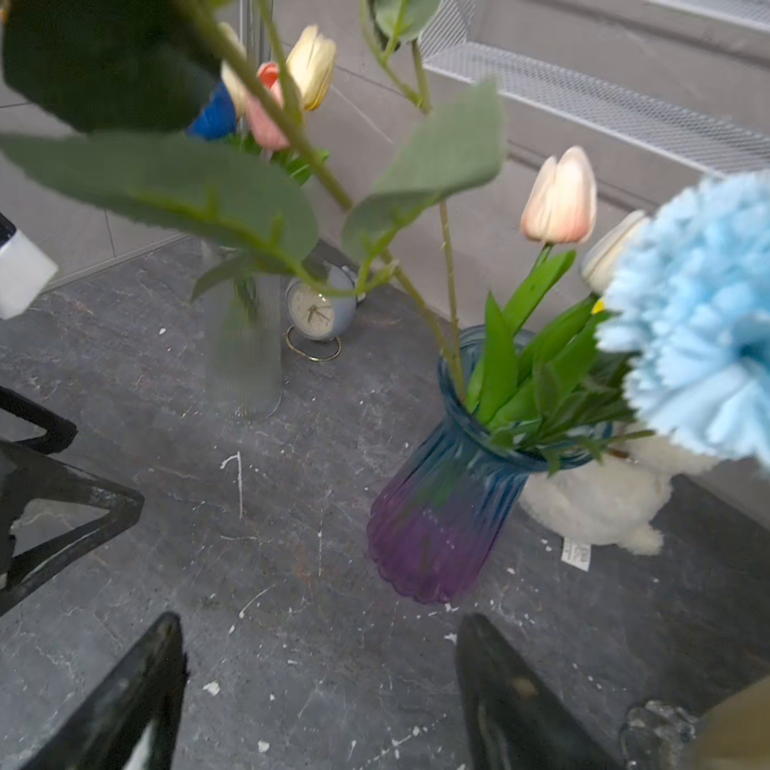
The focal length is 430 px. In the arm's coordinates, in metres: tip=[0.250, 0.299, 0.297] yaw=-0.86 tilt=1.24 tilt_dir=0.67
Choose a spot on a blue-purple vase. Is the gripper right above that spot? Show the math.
Blue-purple vase: at (442, 506)
Going straight down, the gripper lands: below the picture
Offset right in the picture ≈ 0.099 m
Offset up in the picture ≈ 0.122 m
Picture right, in the arm's axes = (cos(yaw), sin(yaw)) = (cos(-0.86), sin(-0.86)) = (0.652, -0.758)
Picture up, in the arm's axes = (-sin(yaw), cos(yaw)) = (0.758, 0.652)
Move = offset right × picture right + offset up × picture up = 0.099 × (0.652, -0.758) + 0.122 × (0.758, 0.652) = (0.157, 0.005) m
Target = tip + move = (0.250, 0.299) + (0.157, 0.005) = (0.407, 0.304) m
Distance to move = √(0.157² + 0.005²) = 0.157 m
Lined up (within 0.02 m)? 0.157 ≥ 0.02, so no
